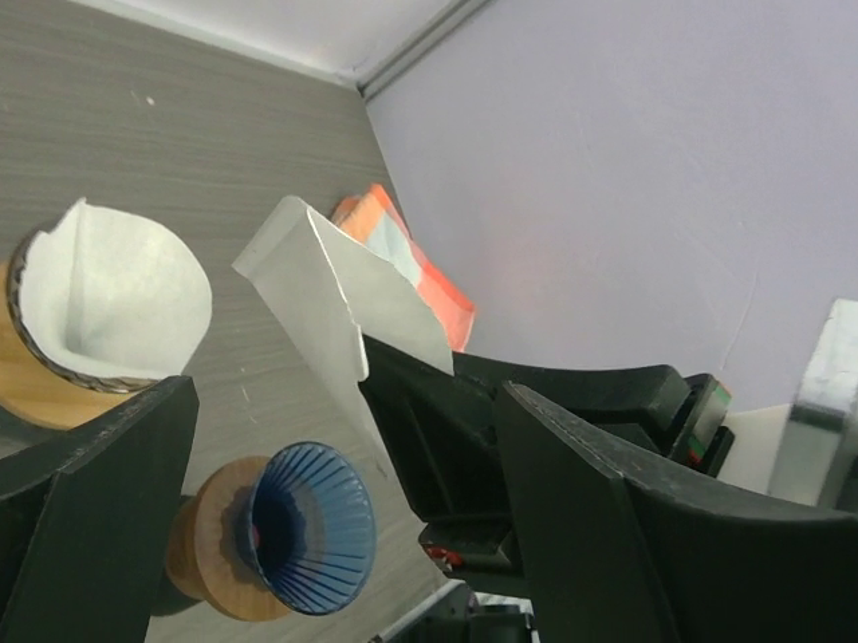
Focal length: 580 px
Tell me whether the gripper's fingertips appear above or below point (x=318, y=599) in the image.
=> The gripper's fingertips appear above point (x=318, y=599) in the image.
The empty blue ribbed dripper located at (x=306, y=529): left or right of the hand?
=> Left for the empty blue ribbed dripper located at (x=306, y=529).
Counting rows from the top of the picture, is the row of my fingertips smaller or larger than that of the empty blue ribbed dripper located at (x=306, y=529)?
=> The row number is smaller for the fingertips.
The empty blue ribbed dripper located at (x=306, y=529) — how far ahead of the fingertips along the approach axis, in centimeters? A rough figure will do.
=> Something like 6 cm.
